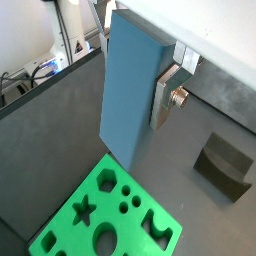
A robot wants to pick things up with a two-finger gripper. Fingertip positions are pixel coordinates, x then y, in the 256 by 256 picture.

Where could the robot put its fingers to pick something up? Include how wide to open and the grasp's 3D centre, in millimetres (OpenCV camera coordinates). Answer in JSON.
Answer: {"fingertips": [[222, 193], [228, 173]], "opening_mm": 54, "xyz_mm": [262, 105, 403]}

